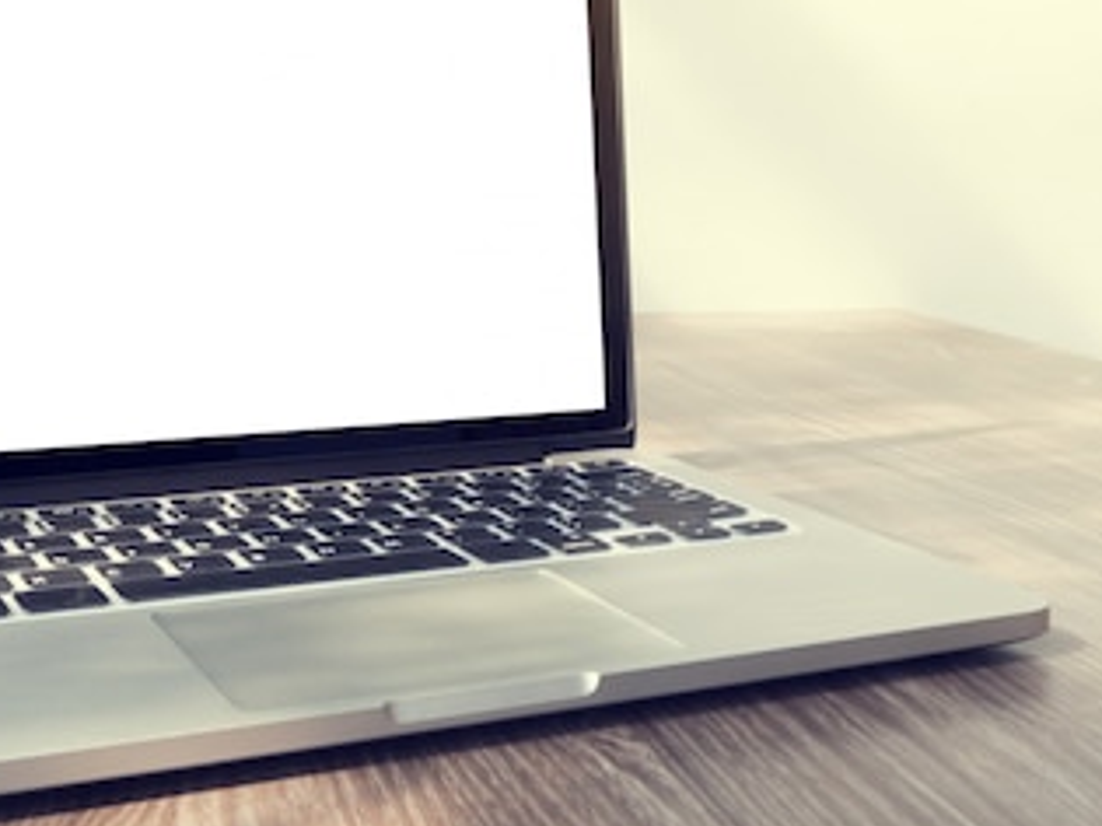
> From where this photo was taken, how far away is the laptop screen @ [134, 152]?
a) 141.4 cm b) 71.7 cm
b
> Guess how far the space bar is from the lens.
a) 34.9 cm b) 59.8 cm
b
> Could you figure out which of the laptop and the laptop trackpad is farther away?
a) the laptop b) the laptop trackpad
a
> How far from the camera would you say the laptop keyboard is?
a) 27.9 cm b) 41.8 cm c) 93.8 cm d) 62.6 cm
d
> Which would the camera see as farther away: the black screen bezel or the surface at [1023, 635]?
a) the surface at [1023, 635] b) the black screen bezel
b
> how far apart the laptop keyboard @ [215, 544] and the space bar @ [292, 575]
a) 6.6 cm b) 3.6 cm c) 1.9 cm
b
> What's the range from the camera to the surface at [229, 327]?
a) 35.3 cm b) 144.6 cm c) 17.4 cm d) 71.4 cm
d
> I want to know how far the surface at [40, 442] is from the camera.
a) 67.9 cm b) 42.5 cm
a
